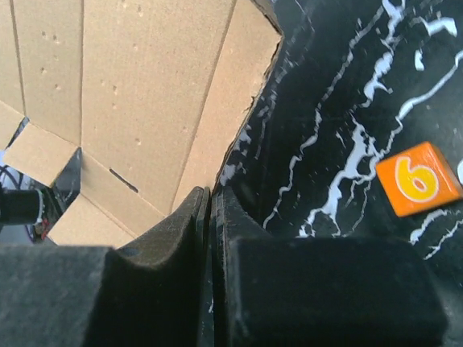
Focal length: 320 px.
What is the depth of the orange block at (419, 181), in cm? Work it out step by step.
Actual size ≈ 2.9 cm
Edges: (406, 151), (432, 208)
Apparent size = √((432 − 406)² + (208 − 151)²) = 63 px
Distance from the camera = focal length × actual size / apparent size = 320 × 2.9 / 63 = 14.7 cm
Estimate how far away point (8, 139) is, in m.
0.258
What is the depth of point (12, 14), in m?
0.199
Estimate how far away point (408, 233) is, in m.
0.177
